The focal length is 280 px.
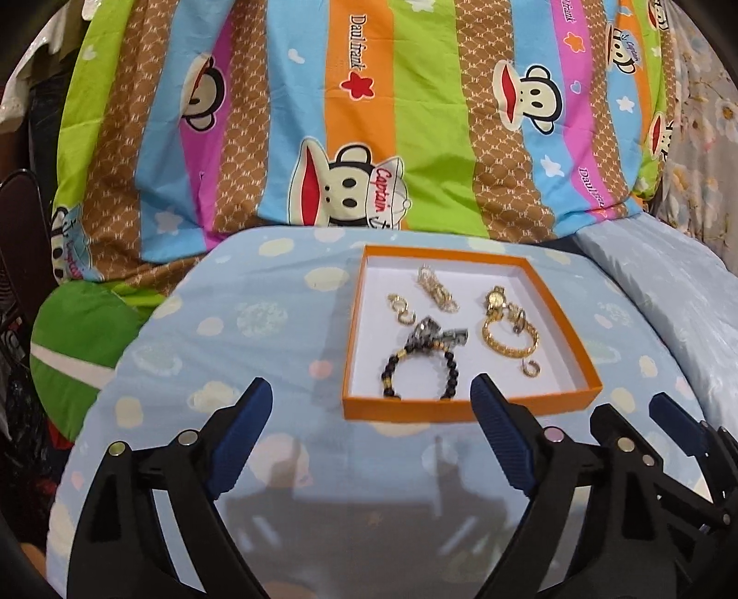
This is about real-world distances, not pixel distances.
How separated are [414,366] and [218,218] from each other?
1.523 feet

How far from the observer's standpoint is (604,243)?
38.1 centimetres

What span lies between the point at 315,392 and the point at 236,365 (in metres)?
0.076

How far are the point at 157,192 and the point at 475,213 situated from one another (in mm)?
599

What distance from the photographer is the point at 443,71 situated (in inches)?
16.90

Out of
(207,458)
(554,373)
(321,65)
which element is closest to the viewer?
(207,458)

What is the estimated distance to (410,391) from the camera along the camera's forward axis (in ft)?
0.684

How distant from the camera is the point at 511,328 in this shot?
0.264 meters

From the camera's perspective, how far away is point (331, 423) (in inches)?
7.32

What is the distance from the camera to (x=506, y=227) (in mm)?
475

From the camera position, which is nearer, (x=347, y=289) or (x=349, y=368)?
(x=349, y=368)

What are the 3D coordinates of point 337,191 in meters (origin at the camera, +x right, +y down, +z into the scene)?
(-0.053, -0.180, 0.450)

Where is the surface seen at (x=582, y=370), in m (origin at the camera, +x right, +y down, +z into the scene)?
(0.188, 0.063, 0.193)

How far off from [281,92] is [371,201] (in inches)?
10.80

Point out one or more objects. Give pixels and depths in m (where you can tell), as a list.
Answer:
- small ring [530,368]
- pale chain [436,290]
- gold chain bracelet [507,341]
- green cushion [78,350]
- shallow orange box [466,410]
- dotted cloth [258,322]: 0.263 m

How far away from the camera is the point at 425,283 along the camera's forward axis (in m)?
0.309

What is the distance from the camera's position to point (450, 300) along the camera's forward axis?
288mm

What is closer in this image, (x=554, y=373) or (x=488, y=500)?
(x=488, y=500)
